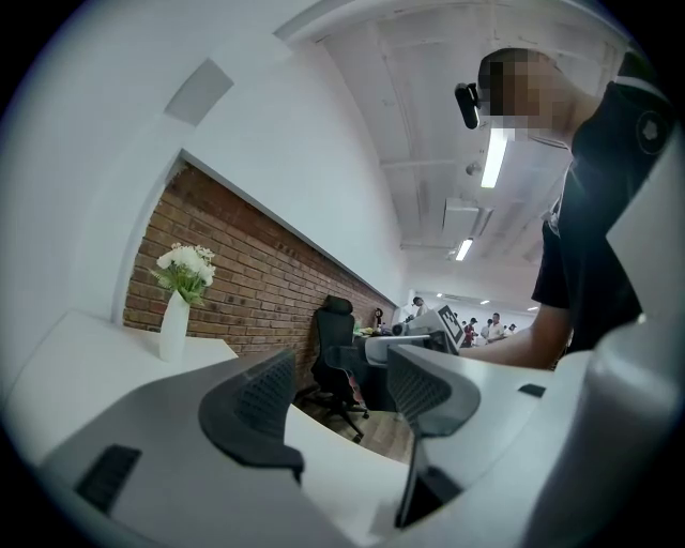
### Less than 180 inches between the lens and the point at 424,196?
Yes

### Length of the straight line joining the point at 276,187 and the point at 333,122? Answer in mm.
Approximately 864 millimetres

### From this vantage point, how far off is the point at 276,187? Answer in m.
Approximately 0.760 metres

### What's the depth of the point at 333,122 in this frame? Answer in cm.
Approximately 103.2 centimetres

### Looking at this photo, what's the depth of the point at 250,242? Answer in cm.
Approximately 81.8 centimetres

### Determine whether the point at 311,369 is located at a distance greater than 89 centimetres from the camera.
Yes

